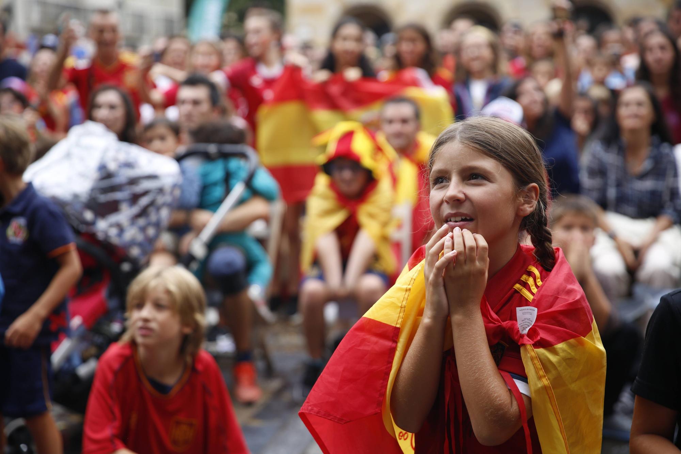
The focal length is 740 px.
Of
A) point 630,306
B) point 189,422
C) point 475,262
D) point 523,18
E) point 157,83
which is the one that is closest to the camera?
point 475,262

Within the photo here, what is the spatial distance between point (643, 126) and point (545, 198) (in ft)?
12.0

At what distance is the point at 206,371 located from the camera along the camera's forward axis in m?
3.16

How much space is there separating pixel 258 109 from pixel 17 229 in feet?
13.6

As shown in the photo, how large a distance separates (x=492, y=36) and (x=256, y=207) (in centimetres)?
432

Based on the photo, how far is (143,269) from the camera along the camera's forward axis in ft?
13.5

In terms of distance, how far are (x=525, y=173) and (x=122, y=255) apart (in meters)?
2.72

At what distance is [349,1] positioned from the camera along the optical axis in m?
24.1

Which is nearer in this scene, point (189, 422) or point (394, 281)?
point (189, 422)

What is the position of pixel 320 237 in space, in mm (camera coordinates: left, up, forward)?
(131, -69, 4828)

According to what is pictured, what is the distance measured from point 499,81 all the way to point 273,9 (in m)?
23.2

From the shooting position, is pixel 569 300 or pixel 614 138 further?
pixel 614 138

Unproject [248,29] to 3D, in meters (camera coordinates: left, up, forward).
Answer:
(0.93, 2.00, 7.45)

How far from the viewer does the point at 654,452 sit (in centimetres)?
181

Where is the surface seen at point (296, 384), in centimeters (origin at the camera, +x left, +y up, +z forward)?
(29, -105, 492)

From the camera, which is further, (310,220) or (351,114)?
(351,114)

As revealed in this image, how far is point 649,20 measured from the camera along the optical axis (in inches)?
272

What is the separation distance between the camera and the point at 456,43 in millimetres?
9367

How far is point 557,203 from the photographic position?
428 cm

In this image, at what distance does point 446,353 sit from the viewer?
183 cm

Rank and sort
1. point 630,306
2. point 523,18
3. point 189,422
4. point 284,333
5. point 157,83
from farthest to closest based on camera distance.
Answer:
point 523,18 > point 157,83 > point 284,333 > point 630,306 > point 189,422

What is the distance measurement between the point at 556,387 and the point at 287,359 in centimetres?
401

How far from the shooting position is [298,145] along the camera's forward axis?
6816 millimetres
